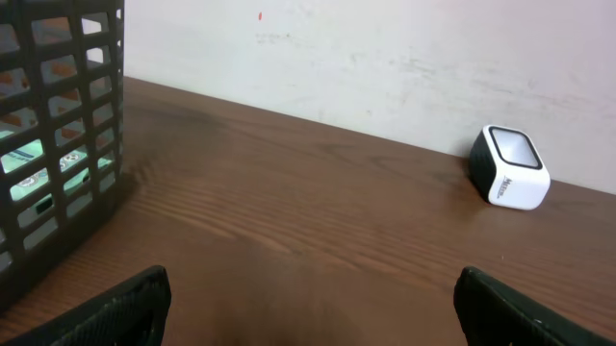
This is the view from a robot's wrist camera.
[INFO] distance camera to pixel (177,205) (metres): 0.344
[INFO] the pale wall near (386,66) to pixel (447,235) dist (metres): 0.301
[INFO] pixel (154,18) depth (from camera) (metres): 0.556
